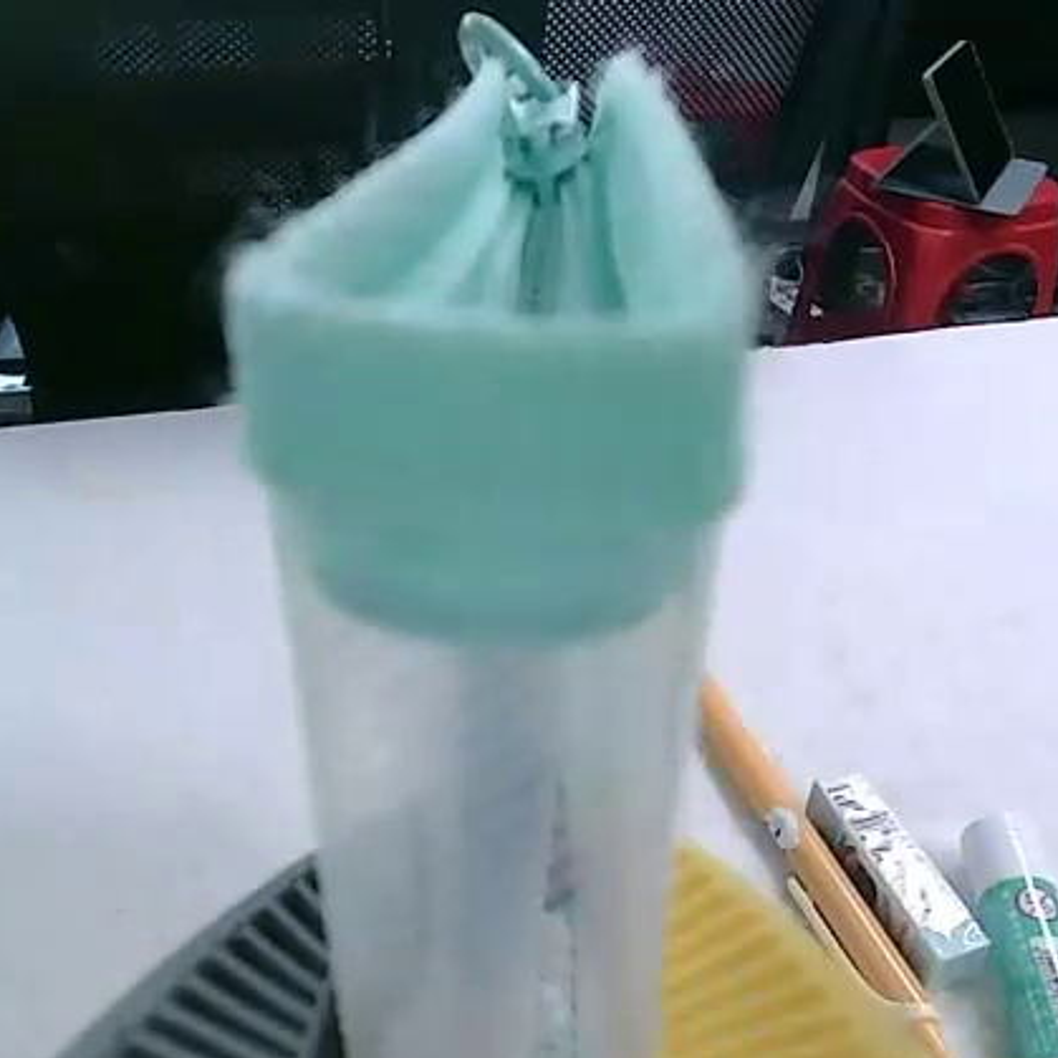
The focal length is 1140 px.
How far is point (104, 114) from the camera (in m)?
0.510
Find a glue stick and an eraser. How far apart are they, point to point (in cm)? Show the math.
Glue stick: at (1046, 975), depth ~ 26.4 cm
Eraser: at (900, 877), depth ~ 28.9 cm
Difference across the image ~ 3.0 cm
Depth difference = 28.9 - 26.4 = 2.5 cm
Total distance = sqrt(difference across the image**2 + depth difference**2) = sqrt(3.0**2 + 2.5**2) = 3.9 cm
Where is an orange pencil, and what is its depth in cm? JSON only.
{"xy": [806, 859], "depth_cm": 29.9}
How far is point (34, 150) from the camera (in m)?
0.523
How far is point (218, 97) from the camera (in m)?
0.511
